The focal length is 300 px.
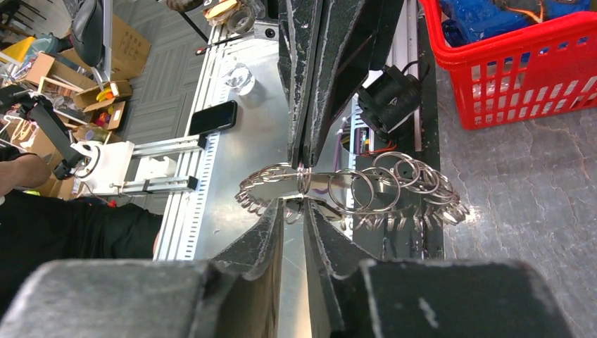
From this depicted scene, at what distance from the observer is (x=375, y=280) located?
0.033 m

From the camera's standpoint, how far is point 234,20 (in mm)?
881

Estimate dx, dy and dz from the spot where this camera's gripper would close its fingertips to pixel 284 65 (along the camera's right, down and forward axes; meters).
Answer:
(-0.005, -0.076, 0.020)

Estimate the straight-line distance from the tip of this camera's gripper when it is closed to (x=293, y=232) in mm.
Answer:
438

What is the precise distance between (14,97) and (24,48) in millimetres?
3414

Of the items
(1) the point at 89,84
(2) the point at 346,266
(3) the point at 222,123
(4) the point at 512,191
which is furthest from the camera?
(1) the point at 89,84

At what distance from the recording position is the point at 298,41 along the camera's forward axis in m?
0.118

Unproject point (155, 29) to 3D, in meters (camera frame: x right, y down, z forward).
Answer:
(-1.348, -1.328, 2.858)

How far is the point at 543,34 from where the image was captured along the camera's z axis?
0.269 m

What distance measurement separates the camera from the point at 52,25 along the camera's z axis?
3.836 m

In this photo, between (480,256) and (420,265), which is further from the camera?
(480,256)

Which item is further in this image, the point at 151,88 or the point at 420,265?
the point at 151,88

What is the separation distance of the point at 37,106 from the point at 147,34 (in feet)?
8.585

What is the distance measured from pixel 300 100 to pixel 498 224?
442mm

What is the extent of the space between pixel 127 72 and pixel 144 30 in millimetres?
633

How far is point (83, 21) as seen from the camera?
1.404ft

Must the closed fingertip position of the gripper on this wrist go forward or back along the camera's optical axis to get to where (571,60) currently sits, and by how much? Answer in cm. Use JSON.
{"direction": "forward", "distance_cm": 17.2}

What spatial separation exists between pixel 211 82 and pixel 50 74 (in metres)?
2.487

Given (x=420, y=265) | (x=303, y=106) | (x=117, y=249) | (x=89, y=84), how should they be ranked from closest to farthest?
(x=420, y=265)
(x=303, y=106)
(x=117, y=249)
(x=89, y=84)

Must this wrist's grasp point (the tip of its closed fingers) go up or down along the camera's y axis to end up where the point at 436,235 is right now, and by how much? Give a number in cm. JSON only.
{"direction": "down", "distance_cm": 8.5}

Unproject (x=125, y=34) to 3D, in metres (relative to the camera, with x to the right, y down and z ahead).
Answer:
(-1.463, -1.157, 2.564)

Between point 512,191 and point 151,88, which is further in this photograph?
point 151,88

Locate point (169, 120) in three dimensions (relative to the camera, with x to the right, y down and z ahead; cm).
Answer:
(-94.3, -36.1, 223.1)

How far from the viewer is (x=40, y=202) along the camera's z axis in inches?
33.33

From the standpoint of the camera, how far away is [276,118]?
0.696m

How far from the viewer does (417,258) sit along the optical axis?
46.8cm

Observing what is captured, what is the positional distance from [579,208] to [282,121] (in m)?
0.523
